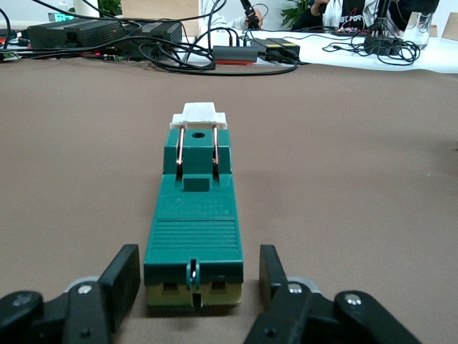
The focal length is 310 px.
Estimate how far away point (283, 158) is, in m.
0.28
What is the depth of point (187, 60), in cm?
64.0
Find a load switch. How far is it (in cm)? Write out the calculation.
Position in the image: (194, 216)
Edges: (156, 207), (236, 207)
Apparent span = 236 - 156 = 80 px
Real span ~ 4.2 cm
Depth = focal length * real span / apparent span = 310 * 4.2 / 80 = 16.3 cm
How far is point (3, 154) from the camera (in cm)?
26.8
